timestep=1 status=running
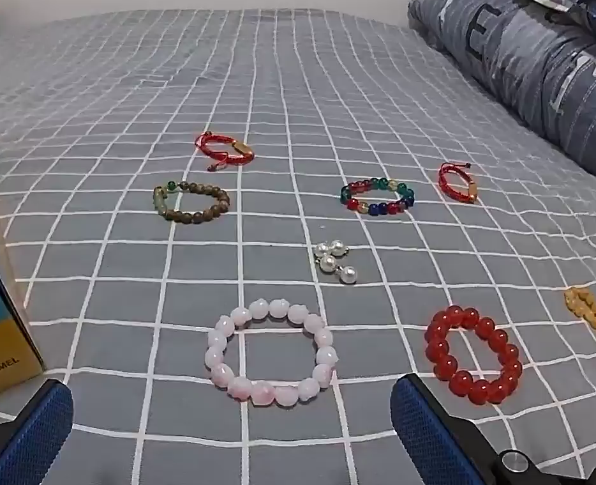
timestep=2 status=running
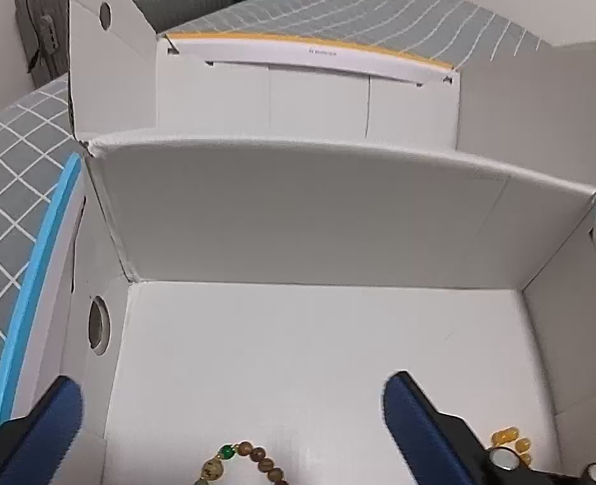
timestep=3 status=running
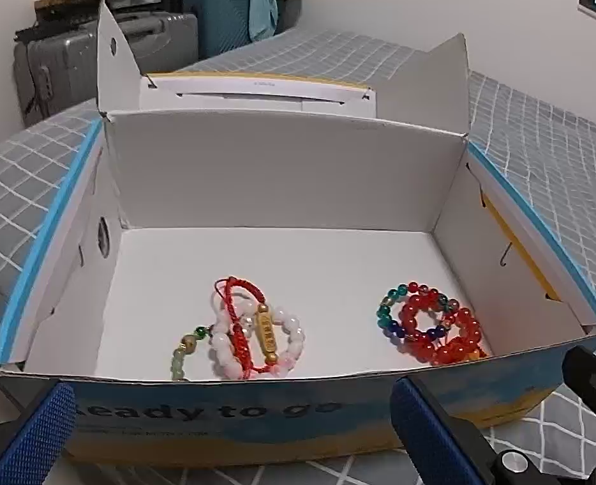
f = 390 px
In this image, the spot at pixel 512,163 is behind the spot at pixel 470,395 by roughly 54 cm.
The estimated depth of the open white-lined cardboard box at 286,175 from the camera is 35 cm.
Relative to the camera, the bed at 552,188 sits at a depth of 67 cm.
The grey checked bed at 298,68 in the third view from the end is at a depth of 77 cm.
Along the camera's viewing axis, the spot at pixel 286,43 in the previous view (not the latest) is 38 cm out.
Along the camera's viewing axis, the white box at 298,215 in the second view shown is 23 cm out.
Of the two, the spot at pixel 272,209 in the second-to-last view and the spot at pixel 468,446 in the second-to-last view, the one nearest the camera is the spot at pixel 468,446 in the second-to-last view.
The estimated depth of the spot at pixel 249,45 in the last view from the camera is 107 cm.
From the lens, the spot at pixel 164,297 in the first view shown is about 23 cm away.
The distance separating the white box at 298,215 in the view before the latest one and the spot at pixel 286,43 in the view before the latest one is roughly 25 cm.
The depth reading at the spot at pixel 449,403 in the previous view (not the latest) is 24 cm.
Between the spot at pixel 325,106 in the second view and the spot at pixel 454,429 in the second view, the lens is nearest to the spot at pixel 454,429 in the second view.
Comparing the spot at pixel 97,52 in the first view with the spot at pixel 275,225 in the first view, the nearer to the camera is the spot at pixel 275,225 in the first view.
